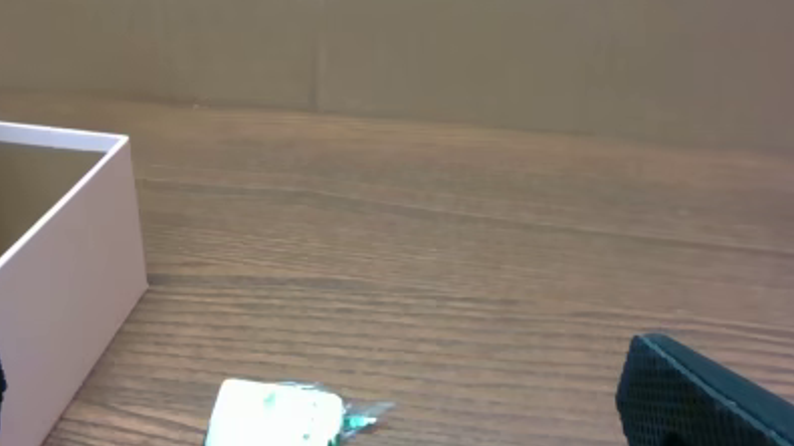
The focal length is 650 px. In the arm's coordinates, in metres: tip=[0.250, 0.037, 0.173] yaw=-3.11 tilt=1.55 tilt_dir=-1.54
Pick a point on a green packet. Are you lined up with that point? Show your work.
Green packet: at (282, 424)
Going straight down, the gripper lands: below the picture
Error right in the picture: about -0.007 m
Error up in the picture: about 0.128 m
Picture right, in the arm's axes = (cos(yaw), sin(yaw)) = (cos(-3.11), sin(-3.11)) = (-1.000, -0.032)
Picture up, in the arm's axes = (-sin(yaw), cos(yaw)) = (0.032, -1.000)
Move = error right * picture right + error up * picture up = -0.007 * (-1.000, -0.032) + 0.128 * (0.032, -1.000) = (0.011, -0.128) m
Target = tip + move = (0.250, 0.037) + (0.011, -0.128) = (0.261, -0.091) m
Length of the move = sqrt(0.011^2 + (-0.128)^2) = 0.128 m
Lined up (within 0.02 m)? 0.128 >= 0.02, so no
